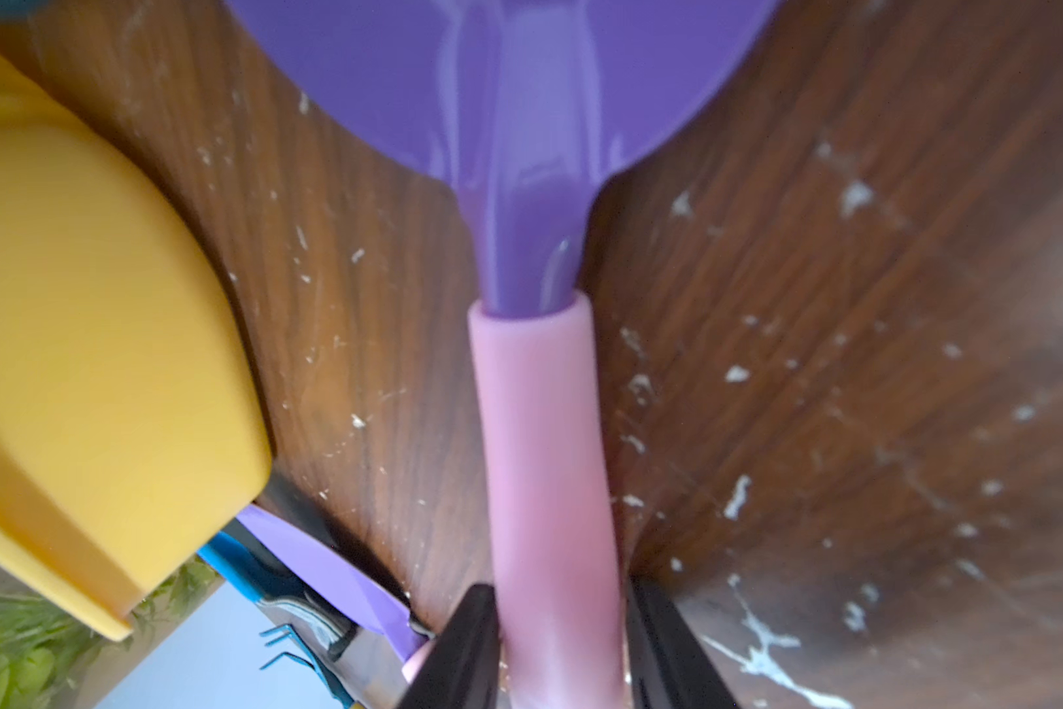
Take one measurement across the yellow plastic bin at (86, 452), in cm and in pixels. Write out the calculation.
Real size ≈ 12.5 cm
Opposite edges: (85, 127), (85, 622)
Size in the image = 622 − 127 = 495 px
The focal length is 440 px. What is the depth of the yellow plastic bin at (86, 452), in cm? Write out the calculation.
Distance from the camera = focal length × real size / size in the image = 440 × 12.5 / 495 = 11.1 cm
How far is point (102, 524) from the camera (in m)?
0.120
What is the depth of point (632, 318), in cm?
6.4
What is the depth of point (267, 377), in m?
0.138
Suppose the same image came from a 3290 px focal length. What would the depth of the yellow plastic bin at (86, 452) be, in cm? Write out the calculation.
Distance from the camera = focal length × real size / size in the image = 3290 × 12.5 / 495 = 83.1 cm
